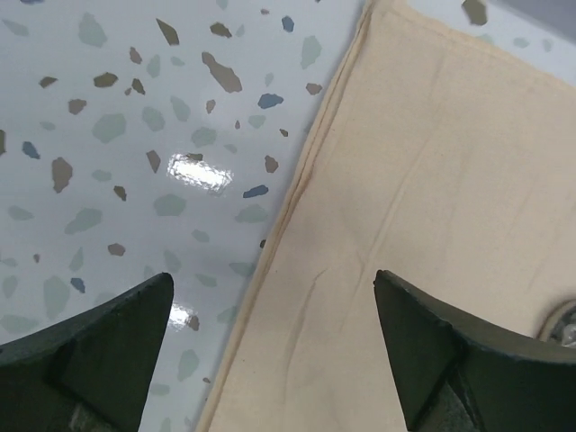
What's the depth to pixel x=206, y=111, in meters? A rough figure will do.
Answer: Roughly 0.22 m.
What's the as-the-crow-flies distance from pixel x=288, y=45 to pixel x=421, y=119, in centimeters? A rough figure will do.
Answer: Roughly 10 cm.
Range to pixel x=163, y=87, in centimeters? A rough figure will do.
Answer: Roughly 21 cm.
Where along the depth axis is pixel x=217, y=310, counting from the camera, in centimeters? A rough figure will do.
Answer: Roughly 23 cm.
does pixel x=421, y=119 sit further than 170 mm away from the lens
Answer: Yes.
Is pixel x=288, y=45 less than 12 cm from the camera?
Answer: No.
